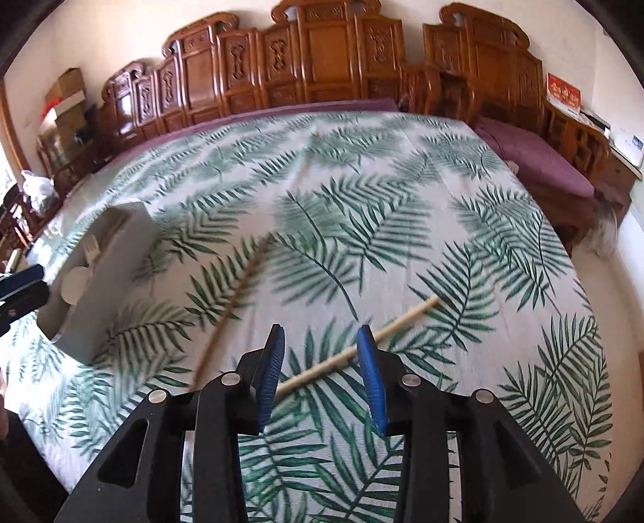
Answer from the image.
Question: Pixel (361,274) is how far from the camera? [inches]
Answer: 8.2 inches

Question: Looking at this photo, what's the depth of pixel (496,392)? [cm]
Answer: 12.7 centimeters

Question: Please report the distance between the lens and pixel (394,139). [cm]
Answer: 39.4 centimeters

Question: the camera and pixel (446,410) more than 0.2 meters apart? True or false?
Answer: False

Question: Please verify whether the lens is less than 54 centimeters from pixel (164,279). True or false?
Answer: True

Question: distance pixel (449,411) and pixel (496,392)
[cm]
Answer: 11.5 centimeters

